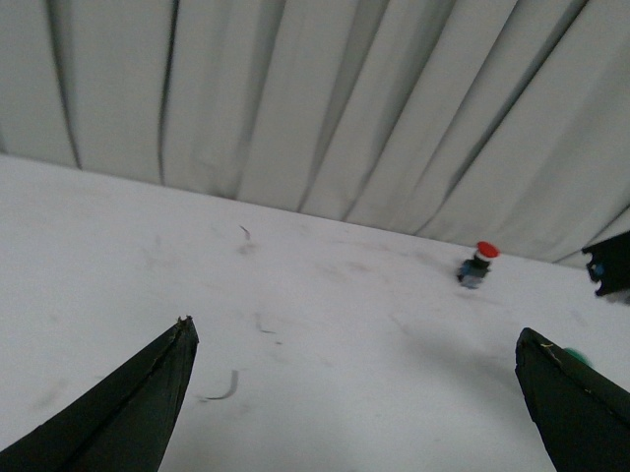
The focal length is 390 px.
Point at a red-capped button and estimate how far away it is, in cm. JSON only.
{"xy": [488, 251], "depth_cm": 62.2}
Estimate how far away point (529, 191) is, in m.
0.670
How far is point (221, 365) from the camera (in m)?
0.403
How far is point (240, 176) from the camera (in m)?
0.626
